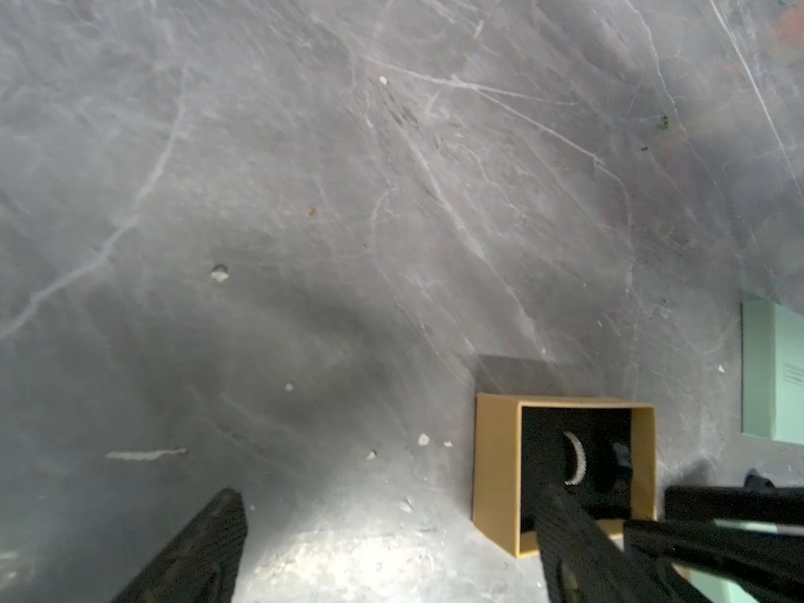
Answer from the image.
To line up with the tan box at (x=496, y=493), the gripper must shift right.
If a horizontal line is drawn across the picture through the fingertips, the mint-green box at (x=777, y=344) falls above it.
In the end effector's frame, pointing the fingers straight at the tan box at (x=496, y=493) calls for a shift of 35 millimeters right and 39 millimeters down.
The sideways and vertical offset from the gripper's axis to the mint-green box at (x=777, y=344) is 232 millimeters right and 50 millimeters down.
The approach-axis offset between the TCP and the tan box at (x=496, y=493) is 33 millimeters.
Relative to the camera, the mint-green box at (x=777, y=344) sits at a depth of 239 millimeters.
